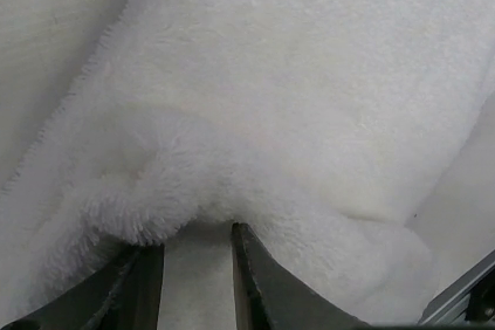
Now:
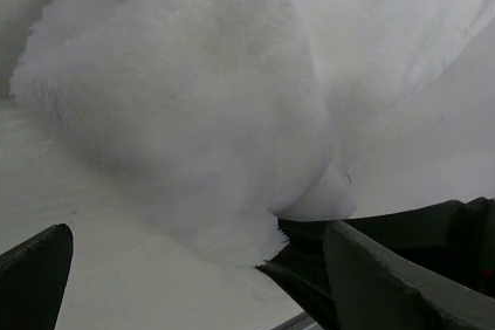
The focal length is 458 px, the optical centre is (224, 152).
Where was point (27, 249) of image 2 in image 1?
on the gripper
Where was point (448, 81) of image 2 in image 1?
out of view
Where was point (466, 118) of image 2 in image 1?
out of view
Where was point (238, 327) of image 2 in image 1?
out of view
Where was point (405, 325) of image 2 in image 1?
on the gripper
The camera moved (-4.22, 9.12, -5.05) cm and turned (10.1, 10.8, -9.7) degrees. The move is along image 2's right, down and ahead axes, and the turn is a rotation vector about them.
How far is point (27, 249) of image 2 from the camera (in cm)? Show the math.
Same point in image 1: it moves with the camera, so can't triangulate
Depth by eye ≈ 11.6 cm
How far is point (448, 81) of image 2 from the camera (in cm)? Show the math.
Same point in image 1: out of view, so can't triangulate
Depth by eye ≈ 40.1 cm
